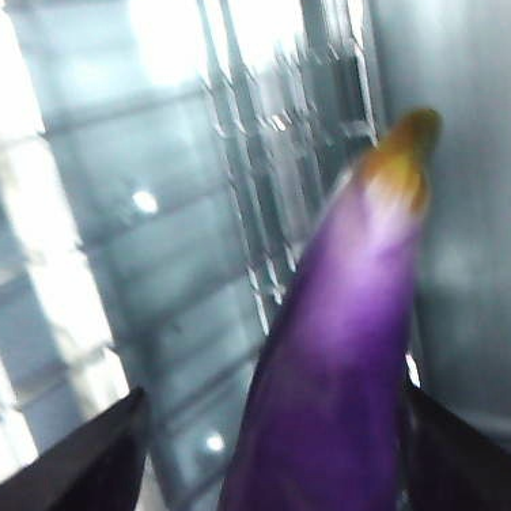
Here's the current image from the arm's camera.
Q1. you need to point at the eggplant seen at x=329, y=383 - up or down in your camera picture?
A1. up

